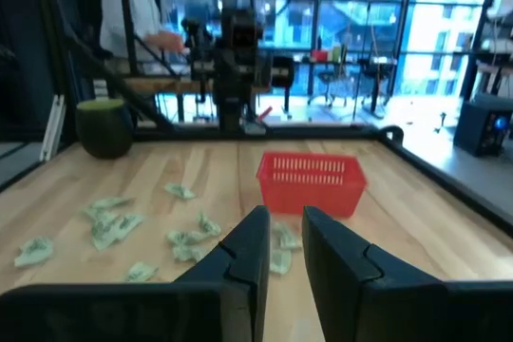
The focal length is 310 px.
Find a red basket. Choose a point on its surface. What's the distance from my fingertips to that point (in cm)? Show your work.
Where the fingertips would meet: pixel (293, 222), depth ≈ 10.9 cm
Red basket: pixel (289, 191), depth ≈ 42.4 cm
Forward = object depth − fingertip depth = 42.4 − 10.9 = 31.5 cm
Right of the fingertips ≈ 2.5 cm
Down from the fingertips ≈ 1.1 cm
Distance = √(forward² + right² + down²) = √(31.5² + 2.5² + 1.1²) = 31.6 cm
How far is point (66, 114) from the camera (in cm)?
68.3
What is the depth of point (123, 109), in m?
0.618
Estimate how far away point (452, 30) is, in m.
4.085
